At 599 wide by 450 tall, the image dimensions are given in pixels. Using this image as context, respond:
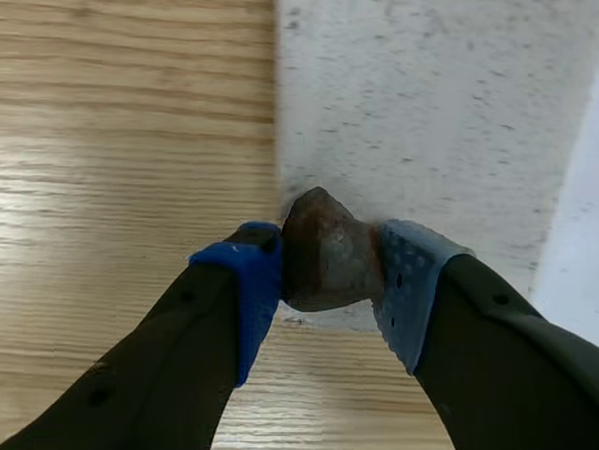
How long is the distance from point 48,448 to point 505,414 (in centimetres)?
7.4

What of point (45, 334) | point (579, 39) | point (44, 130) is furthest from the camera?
point (45, 334)

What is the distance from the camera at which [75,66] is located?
111 millimetres

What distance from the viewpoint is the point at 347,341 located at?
143 mm

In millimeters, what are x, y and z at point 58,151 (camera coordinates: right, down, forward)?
(-58, -18, 121)

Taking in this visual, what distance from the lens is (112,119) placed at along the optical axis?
4.58 inches

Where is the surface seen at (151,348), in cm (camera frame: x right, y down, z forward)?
(-2.4, 2.0, 8.2)

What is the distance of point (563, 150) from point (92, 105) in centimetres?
10.0

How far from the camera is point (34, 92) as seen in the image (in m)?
0.114

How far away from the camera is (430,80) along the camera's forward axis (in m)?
0.094

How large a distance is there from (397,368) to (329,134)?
0.079 metres

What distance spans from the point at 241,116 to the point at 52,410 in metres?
0.071

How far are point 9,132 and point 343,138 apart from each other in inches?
3.14

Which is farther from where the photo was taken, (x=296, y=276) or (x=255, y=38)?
(x=296, y=276)

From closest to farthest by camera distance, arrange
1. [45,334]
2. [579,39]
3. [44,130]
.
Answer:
1. [579,39]
2. [44,130]
3. [45,334]

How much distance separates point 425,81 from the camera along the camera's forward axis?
9.4 cm

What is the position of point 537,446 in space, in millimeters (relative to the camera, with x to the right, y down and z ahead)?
(38, 36, 81)

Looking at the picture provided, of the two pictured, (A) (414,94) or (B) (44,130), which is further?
(B) (44,130)

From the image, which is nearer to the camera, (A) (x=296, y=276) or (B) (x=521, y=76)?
(B) (x=521, y=76)

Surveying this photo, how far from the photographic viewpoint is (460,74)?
0.305 ft

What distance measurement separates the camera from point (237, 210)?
0.413ft

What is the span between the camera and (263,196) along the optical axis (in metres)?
0.124

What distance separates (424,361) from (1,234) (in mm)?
113
